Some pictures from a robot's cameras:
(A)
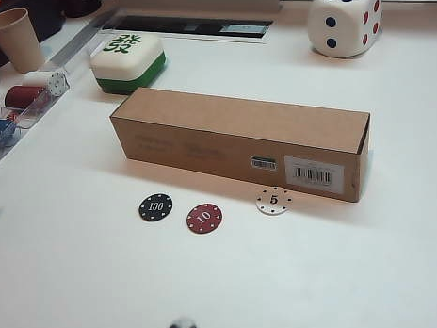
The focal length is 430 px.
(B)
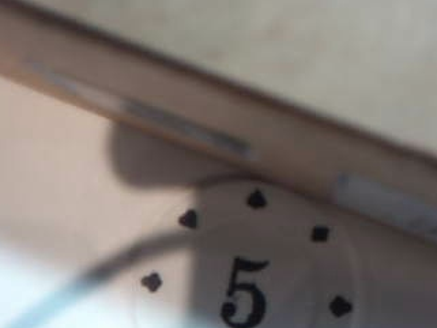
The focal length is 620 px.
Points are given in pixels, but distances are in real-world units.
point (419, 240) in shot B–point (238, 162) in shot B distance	3.4 centimetres
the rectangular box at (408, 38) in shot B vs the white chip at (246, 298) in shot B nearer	the rectangular box
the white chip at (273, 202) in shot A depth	45.5 centimetres
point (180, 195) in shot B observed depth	11.0 centimetres
